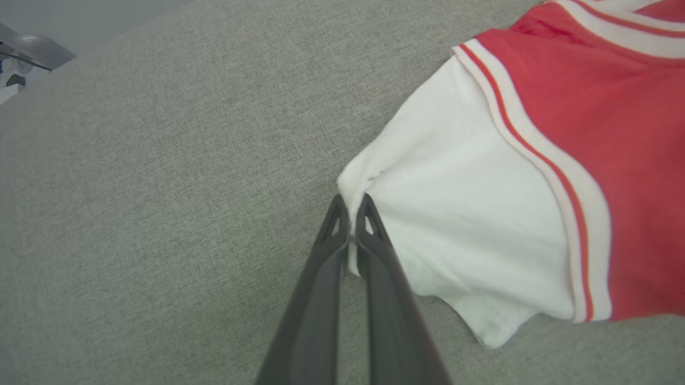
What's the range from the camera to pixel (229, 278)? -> About 134 millimetres from the camera.
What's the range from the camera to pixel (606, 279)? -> About 111 millimetres from the camera.
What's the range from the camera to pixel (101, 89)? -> About 169 millimetres from the camera.
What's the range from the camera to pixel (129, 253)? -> About 140 millimetres from the camera.
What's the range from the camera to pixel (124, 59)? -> About 176 millimetres from the camera.
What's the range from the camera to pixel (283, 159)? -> About 145 millimetres from the camera.
